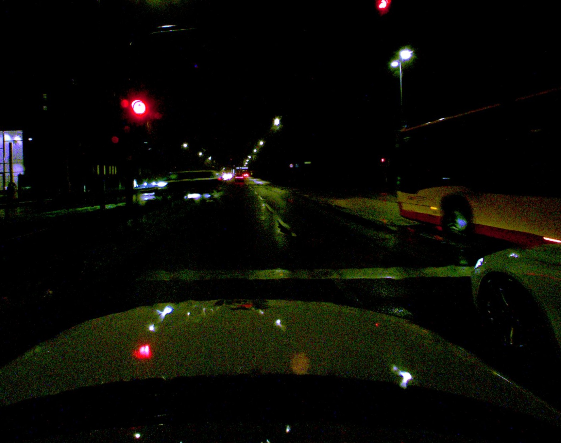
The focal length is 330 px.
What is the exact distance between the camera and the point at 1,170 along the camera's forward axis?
24.9m

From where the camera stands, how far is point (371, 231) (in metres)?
9.22

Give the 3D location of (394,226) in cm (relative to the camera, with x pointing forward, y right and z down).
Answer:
(990, 316, 8)

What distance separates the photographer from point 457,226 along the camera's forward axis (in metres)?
7.91

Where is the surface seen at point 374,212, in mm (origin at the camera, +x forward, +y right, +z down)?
(13401, 3570, -403)

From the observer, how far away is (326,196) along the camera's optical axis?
71.1 ft

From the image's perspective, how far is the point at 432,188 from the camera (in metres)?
8.71

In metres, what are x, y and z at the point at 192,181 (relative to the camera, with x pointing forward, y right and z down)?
(22.67, -6.20, -2.80)

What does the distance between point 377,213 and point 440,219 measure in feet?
14.3

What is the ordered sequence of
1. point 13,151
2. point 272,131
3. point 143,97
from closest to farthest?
1. point 143,97
2. point 13,151
3. point 272,131

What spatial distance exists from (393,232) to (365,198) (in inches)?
406

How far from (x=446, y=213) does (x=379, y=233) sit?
1.56 metres

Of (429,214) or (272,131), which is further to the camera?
(272,131)

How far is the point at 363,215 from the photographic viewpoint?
12.6 m

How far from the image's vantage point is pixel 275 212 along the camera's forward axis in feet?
44.9

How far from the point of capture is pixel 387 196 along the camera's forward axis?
795 inches

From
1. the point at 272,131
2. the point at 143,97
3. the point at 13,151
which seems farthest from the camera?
the point at 272,131

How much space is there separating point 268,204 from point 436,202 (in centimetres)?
915

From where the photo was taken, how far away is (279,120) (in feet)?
170

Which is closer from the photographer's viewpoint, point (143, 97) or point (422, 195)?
point (143, 97)

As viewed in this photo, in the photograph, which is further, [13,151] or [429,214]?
[13,151]

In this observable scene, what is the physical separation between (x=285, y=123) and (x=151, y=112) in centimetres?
4956

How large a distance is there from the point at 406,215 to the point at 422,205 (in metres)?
0.80
